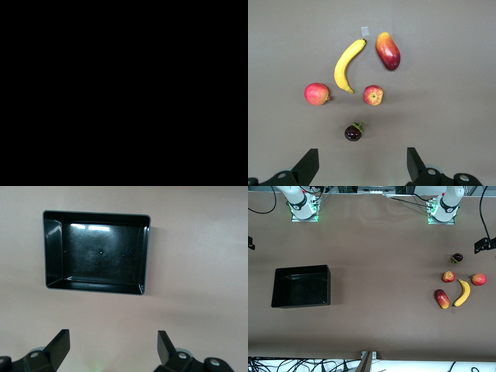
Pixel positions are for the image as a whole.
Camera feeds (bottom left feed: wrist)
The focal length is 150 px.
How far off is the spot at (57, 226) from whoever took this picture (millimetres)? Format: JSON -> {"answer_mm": 526}
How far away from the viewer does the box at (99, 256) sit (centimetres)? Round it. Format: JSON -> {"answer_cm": 56}
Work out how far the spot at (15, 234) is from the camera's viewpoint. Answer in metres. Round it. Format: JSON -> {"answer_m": 0.56}
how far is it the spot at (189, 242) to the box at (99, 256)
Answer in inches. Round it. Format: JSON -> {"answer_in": 13}
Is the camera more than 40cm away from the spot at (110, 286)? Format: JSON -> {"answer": true}
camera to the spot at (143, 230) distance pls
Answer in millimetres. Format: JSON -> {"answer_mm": 528}
